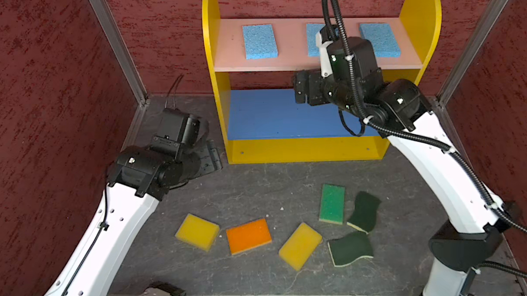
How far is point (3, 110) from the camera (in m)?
0.645
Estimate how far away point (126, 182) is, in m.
0.448
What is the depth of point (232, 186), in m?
0.993
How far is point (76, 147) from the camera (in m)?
0.888
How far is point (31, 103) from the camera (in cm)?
71.9
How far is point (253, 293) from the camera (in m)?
0.801
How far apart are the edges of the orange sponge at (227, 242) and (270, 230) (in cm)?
12.3
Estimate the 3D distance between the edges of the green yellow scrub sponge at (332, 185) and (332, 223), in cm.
11.6
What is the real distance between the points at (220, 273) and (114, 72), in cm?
75.3
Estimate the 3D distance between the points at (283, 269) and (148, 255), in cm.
36.9
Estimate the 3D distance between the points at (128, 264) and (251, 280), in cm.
33.3
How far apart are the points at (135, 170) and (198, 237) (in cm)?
48.6
